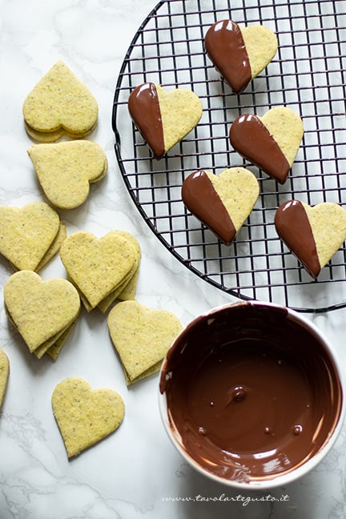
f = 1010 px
Guess how far the stack of heart cookies at (42,311) is from the lens. Give it in meters. Number only.
0.728

Guess how far the melted chocolate in bowl is from the lens. Give it in meters. Number only.
0.699

Guess how far point (33,53) is from the lens. Give it in meters. Number only.
0.757

Guess how far the heart-shaped cookie at (141,337) is from the lens. Give it in meters. Number only.
0.730

Guess how far the chocolate-dipped heart cookie at (221,199) is from the lens. Give it in meters. Number only.
0.717

Guess how far point (98,132) is from the lens. Give it in meters. Number only.
0.750

What distance is point (68,48) from the camera at? Give it in meters. Number only.
0.756

I want to know how far point (169,79) is from the camera. Give it in meters. Number only.
0.749

